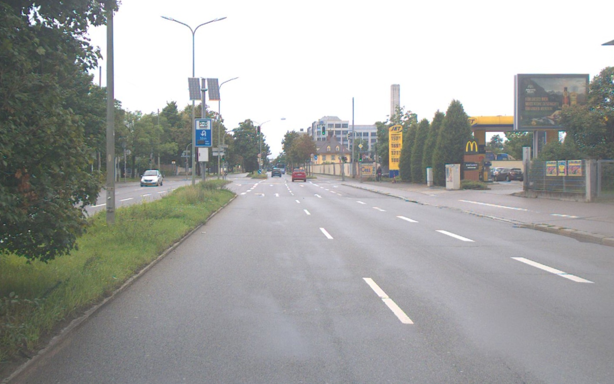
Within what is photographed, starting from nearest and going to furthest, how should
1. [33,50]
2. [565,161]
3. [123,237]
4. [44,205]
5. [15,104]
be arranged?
[15,104] < [33,50] < [44,205] < [123,237] < [565,161]

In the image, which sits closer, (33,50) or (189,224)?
(33,50)

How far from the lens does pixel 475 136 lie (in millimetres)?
53916

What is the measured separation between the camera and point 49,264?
8.19m

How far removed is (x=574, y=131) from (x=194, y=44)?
74.3ft

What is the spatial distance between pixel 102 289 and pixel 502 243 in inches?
433

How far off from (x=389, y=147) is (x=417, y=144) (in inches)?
559

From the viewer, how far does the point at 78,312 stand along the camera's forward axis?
22.3ft

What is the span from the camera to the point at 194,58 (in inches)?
1720

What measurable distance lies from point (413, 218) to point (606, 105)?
14564 mm

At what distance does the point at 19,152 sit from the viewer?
564 centimetres

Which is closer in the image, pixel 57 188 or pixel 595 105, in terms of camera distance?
pixel 57 188

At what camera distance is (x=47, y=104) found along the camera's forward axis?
5.62m

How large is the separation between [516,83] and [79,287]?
3404cm

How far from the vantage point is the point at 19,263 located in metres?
8.47

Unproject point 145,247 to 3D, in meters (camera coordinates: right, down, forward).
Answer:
(-2.67, 0.86, 11.61)

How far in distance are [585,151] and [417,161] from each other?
98.9 feet

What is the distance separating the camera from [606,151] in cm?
3399

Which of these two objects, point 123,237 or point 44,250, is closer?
point 44,250

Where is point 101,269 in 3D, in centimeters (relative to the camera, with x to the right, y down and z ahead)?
(-243, 87, 829)

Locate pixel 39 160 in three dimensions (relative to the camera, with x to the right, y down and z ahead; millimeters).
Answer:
(-2396, -266, 6222)

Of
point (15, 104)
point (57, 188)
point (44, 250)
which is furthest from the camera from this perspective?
point (44, 250)

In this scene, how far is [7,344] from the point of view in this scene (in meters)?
5.23
